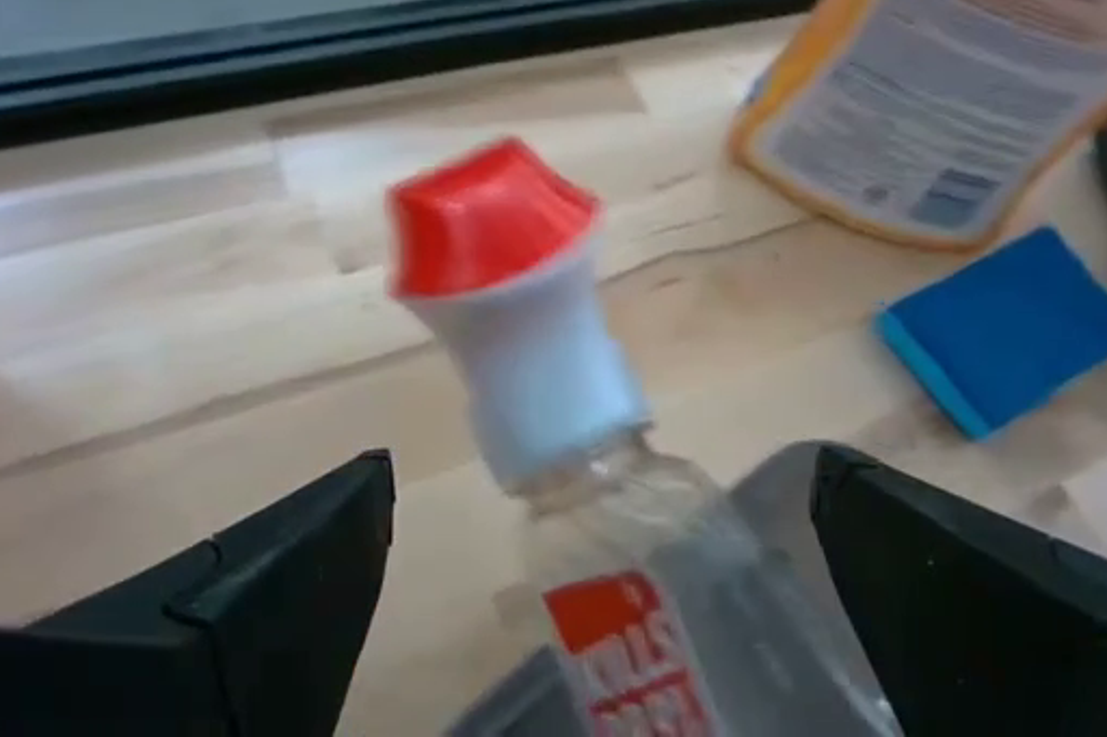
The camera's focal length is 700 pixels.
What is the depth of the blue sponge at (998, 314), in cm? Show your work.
Actual size: about 6.1 cm
Edges: (966, 267), (1052, 392)
Size in pixels = sqrt((1052 - 966)^2 + (392 - 267)^2) = 152 px
Distance = focal length * actual size / size in pixels = 700 * 6.1 / 152 = 28.1 cm
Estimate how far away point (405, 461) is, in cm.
23.9
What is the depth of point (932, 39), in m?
0.243
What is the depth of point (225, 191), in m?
0.281
